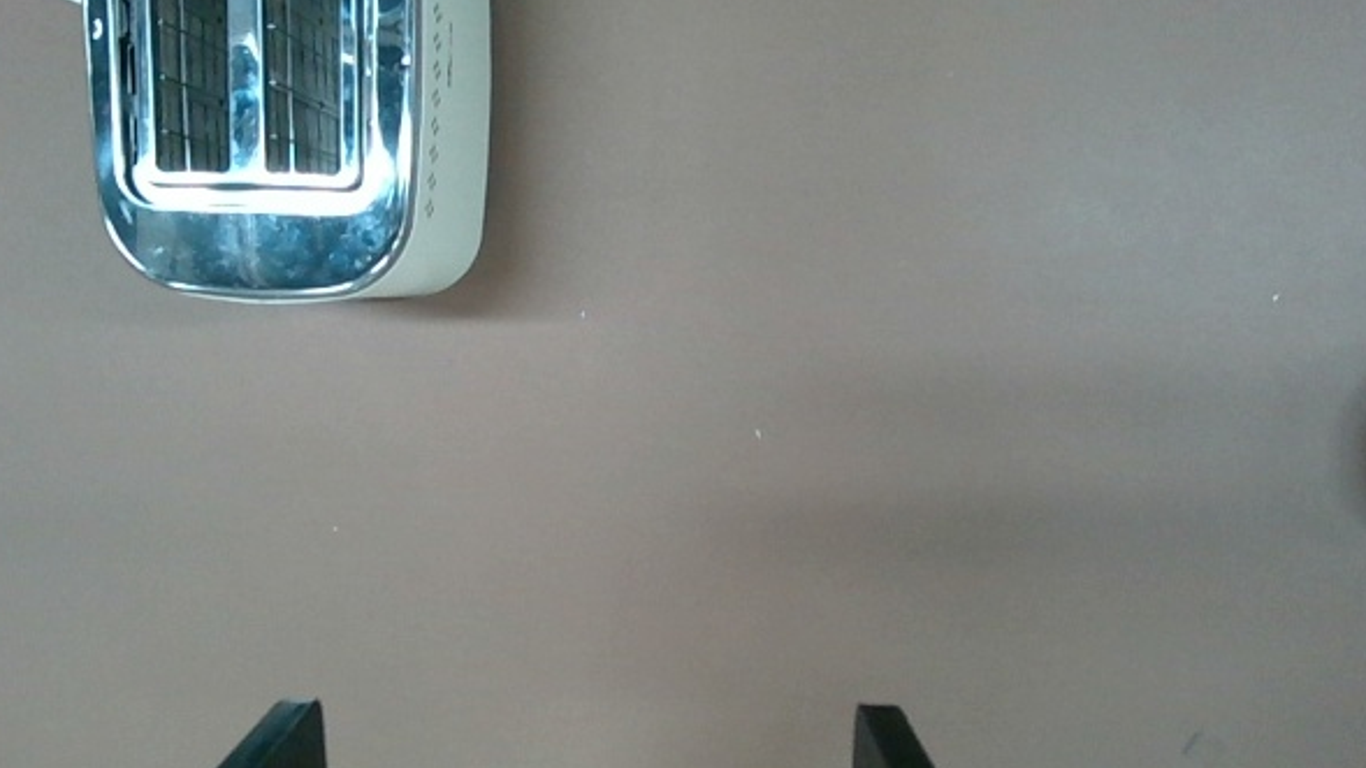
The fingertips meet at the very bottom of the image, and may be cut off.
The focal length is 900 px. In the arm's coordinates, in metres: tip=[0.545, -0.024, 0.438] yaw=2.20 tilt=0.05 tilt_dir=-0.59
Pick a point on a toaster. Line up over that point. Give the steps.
Toaster: pixel (284, 3)
Where the gripper would land: (658, 442)
Offset right in the picture ≈ -0.169 m
Offset up in the picture ≈ 0.237 m
Picture right, in the arm's axes = (cos(yaw), sin(yaw)) = (cos(2.20), sin(2.20)) = (-0.589, 0.808)
Picture up, in the arm's axes = (-sin(yaw), cos(yaw)) = (-0.808, -0.589)
Move = offset right · picture right + offset up · picture up = -0.169 · (-0.589, 0.808) + 0.237 · (-0.808, -0.589) = (-0.092, -0.276) m
Target = tip + move = (0.545, -0.024) + (-0.092, -0.276) = (0.453, -0.300) m
Length of the move = √((-0.092)² + (-0.276)²) = 0.291 m
Lined up to begin with (within 0.02 m)? 0.291 ≥ 0.02, so no
